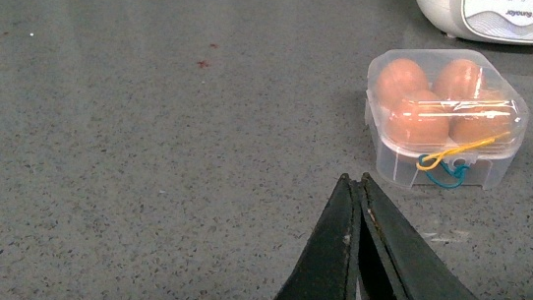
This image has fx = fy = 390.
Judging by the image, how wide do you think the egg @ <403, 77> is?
Approx. 38 millimetres.
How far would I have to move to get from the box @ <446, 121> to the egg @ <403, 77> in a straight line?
Approx. 52 millimetres.
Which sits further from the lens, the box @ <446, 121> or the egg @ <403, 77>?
The egg.
